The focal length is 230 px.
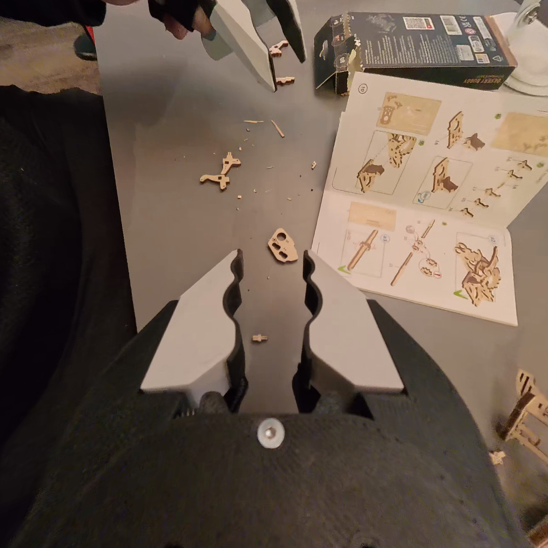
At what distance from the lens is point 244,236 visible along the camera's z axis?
0.201 metres

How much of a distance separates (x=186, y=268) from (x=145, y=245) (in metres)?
0.043

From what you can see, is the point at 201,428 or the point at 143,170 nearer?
the point at 201,428

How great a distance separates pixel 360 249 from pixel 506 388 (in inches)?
5.48

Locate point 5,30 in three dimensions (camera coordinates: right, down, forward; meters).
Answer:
(-1.643, -1.491, 1.409)

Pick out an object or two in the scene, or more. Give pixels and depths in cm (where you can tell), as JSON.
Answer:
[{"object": "partly built wooden model", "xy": [527, 415]}, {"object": "small wooden peg", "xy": [260, 338], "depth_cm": 16.8}, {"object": "open instruction booklet", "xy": [415, 207], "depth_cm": 20.9}]

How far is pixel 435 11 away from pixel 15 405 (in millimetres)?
622

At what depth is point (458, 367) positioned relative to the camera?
0.545ft

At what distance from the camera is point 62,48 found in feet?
4.457

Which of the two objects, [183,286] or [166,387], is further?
[183,286]

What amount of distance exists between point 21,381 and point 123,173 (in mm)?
183

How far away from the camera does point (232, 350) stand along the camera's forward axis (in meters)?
0.072

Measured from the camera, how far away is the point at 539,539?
0.406ft

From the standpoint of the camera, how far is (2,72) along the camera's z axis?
127.8cm

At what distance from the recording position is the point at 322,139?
239 mm

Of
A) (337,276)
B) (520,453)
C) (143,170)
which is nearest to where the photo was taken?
(337,276)

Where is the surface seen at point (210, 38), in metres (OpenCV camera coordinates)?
(-0.054, -0.201, 0.196)

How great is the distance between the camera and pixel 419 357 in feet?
0.231
